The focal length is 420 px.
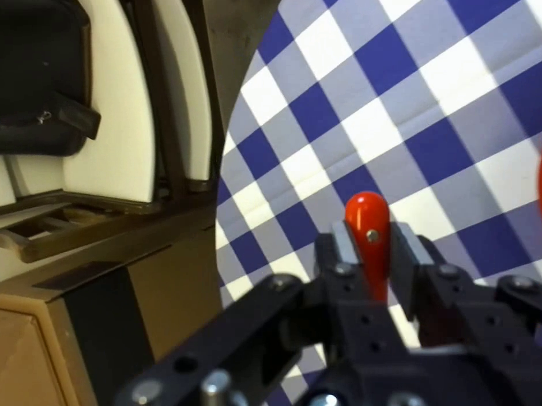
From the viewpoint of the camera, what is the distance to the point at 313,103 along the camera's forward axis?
391 millimetres

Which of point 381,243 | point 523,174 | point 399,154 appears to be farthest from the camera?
point 399,154

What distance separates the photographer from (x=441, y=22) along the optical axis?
309mm

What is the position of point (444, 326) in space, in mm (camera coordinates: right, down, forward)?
(45, 32, 107)

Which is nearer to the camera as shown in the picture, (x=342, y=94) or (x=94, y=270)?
(x=342, y=94)

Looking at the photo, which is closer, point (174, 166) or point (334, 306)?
point (334, 306)

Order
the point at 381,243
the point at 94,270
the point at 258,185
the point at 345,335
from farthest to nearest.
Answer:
1. the point at 94,270
2. the point at 258,185
3. the point at 381,243
4. the point at 345,335

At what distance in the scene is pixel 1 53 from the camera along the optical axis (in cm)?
70.8

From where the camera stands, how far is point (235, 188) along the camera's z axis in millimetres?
480

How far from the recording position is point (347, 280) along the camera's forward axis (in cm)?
12.2

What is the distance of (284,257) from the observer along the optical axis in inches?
18.28

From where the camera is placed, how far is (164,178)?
922 mm

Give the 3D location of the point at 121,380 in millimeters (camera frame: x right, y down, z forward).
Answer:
(-309, 371, 895)

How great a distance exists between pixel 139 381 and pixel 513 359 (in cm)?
7.5

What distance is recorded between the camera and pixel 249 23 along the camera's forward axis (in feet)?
4.159

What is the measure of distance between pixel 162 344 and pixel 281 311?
97.6 cm

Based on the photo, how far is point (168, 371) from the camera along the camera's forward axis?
86 mm

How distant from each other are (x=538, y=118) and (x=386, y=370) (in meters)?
0.282

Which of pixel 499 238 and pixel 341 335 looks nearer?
pixel 341 335

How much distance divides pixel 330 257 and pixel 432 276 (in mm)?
34

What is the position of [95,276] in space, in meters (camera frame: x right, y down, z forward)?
(-0.353, 0.148, 0.870)

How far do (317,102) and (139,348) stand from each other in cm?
76.0

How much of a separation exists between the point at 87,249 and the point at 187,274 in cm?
25.5
